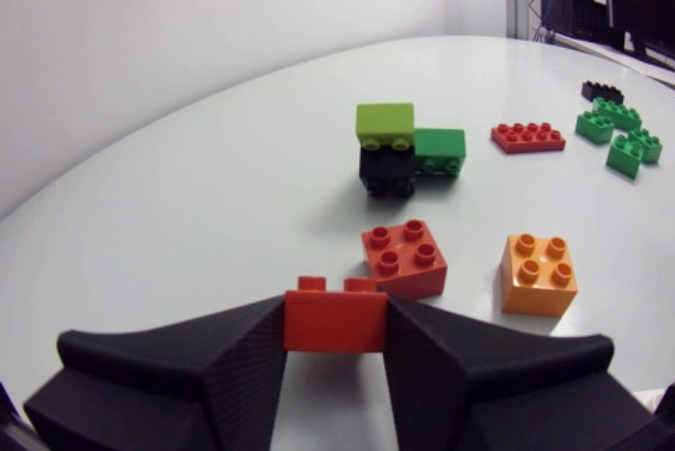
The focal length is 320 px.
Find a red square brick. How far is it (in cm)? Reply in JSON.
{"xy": [404, 257], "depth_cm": 13.2}
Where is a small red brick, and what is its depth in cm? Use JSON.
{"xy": [336, 315], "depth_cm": 9.4}
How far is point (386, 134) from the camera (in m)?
0.162
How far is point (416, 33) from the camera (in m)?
0.792
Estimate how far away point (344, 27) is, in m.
0.642
